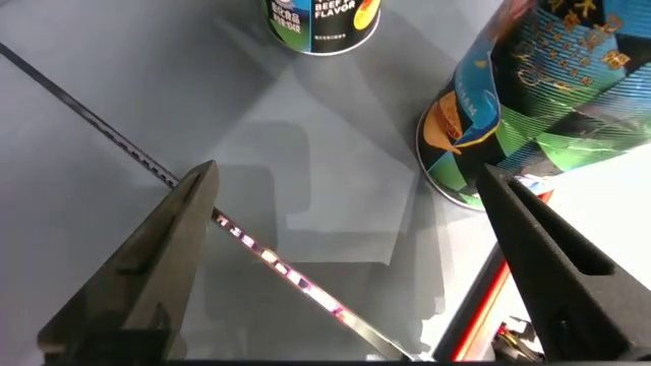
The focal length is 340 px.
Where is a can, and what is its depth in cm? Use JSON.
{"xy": [321, 26], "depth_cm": 17.3}
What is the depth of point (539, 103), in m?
0.096
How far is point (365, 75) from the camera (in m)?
0.189
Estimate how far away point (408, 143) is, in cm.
17.7
